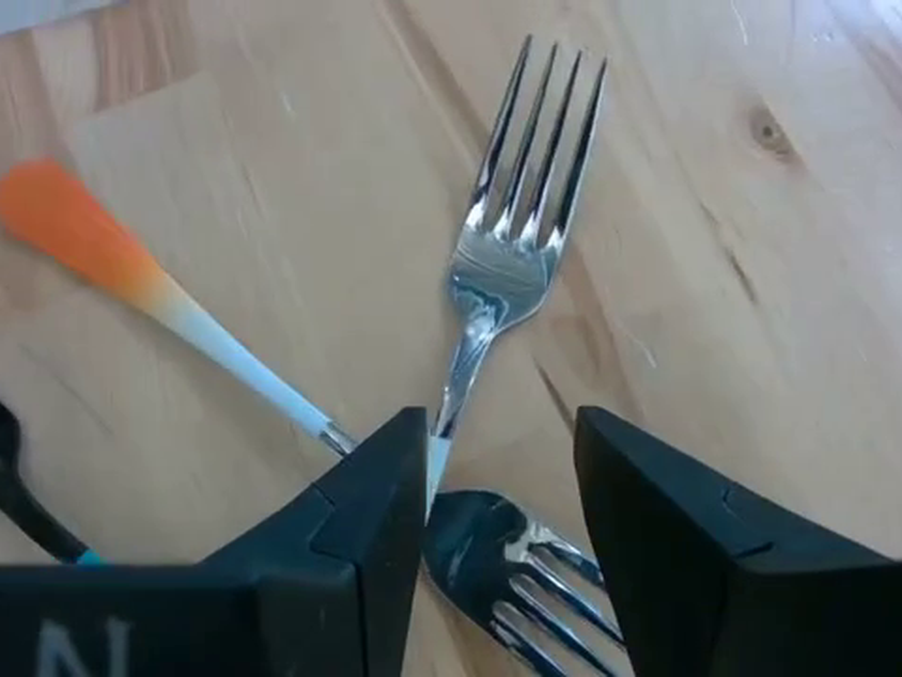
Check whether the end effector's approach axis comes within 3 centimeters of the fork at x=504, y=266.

Yes

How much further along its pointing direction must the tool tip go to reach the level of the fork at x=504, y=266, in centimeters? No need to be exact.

5

